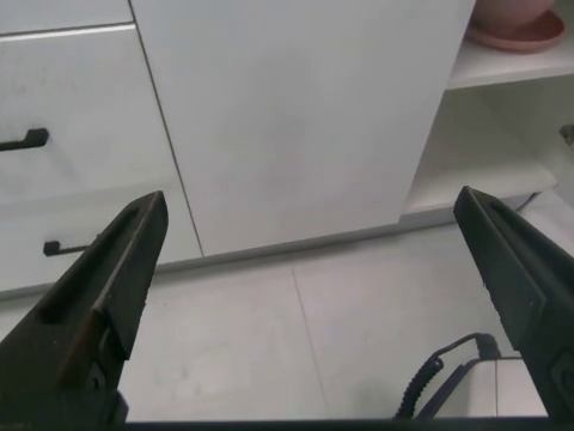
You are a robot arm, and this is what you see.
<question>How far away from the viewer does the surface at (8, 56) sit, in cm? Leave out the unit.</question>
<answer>38.4</answer>
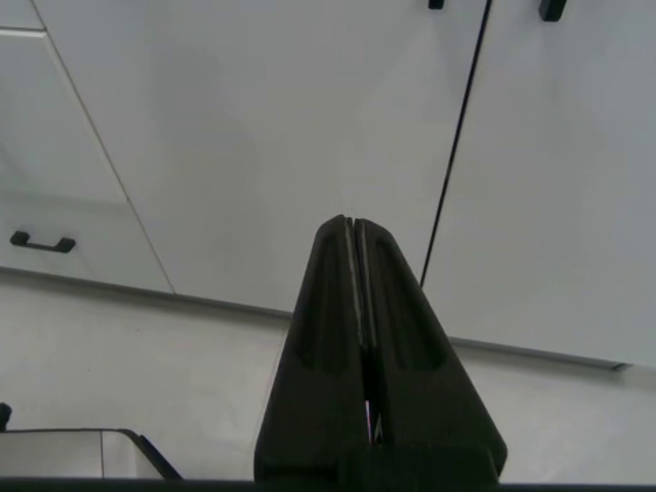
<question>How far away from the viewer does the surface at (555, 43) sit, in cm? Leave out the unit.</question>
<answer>34.1</answer>
